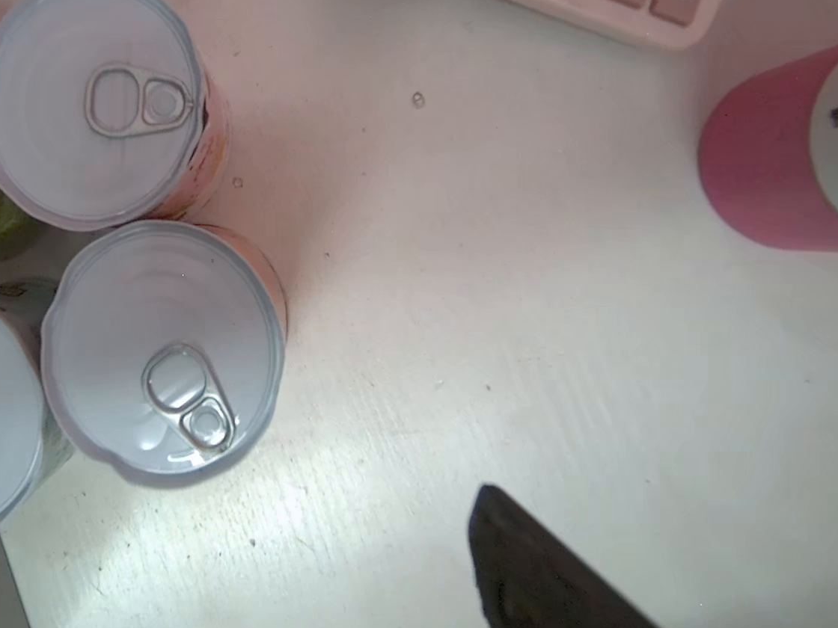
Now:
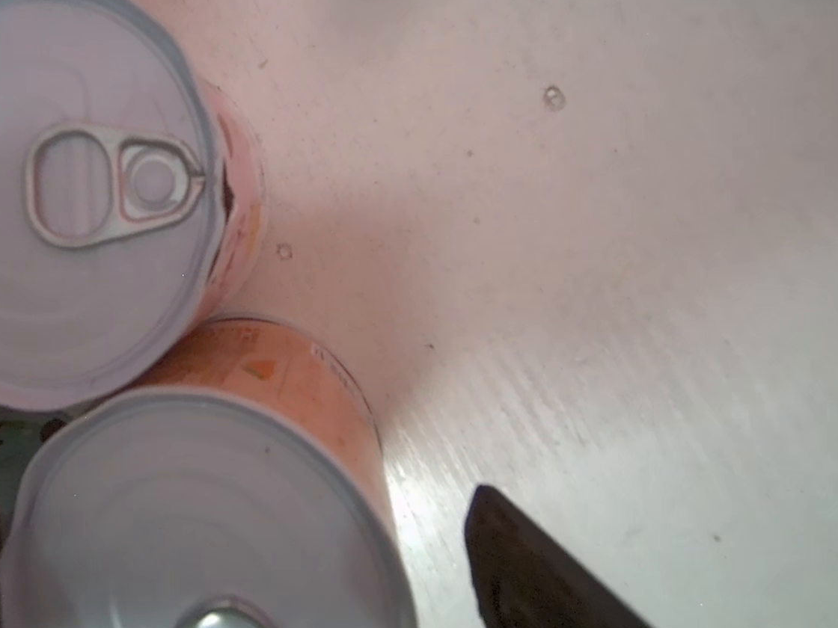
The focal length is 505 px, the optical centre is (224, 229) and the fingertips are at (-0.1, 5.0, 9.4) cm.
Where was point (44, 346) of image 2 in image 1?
[86, 193]
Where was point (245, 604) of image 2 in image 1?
[191, 348]
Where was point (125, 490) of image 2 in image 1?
[127, 279]
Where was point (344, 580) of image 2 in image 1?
[250, 338]
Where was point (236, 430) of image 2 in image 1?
[197, 247]
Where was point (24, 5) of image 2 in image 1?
out of view
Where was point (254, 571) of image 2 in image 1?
[198, 330]
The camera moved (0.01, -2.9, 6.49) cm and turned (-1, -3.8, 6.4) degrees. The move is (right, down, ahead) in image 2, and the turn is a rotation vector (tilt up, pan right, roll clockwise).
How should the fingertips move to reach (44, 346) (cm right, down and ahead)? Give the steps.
In image 1: (86, 193)
Lens distortion: small, but non-square pixels can throw off triangulation
Estimated depth ≈ 9.4 cm
Right of the camera = (x - centre x) · depth / focal length = (44 - 224) · 9.4 / 505 = -3.4 cm
Down from the camera = (y - centre y) · depth / focal length = (346 - 229) · 9.4 / 505 = 2.2 cm
Offset = (right, down, depth) - fingertips = (-3.4, 2.2, 9.4) - (-0.1, 5.0, 9.4) = (-3.3, -2.8, 0.0) cm
Between the fingers? no
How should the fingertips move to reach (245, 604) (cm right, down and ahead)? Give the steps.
In image 1: (191, 348)
Lens distortion: small
Corrected for the turn = (191, 348) rotated by (1, 3.8, -6.4) degrees = (237, 340)
Parallax in y = 340 - 604 = -264 px
Pixels from centre = 340 - 229 = 111 px
Depth = (focal length · move down - pixels from centre · move ahead) / parallax = (505 · (-2.9) - 111 · 6.49) / (-264) = (-1464.5 - 720.39) / (-264) = -2184.89 / (-264) = 8.3 cm
Right of the camera ≈ 0.4 cm
Down from the camera ≈ 5.8 cm
Offset = (right, down, depth) - fingertips = (0.4, 5.8, 8.3) - (-0.1, 5.0, 9.4) = (0.5, 0.8, -1.1) cm
Between the fingers? yes
